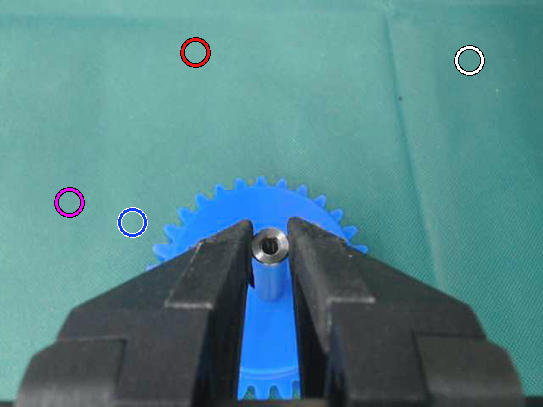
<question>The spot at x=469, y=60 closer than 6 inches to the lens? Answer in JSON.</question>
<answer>{"result": false}</answer>
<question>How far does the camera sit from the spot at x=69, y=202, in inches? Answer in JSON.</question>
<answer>{"result_in": 9.0}</answer>
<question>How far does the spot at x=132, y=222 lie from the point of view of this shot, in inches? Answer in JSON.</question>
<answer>{"result_in": 8.9}</answer>
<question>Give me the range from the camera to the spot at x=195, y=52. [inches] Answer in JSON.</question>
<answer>{"result_in": 9.8}</answer>
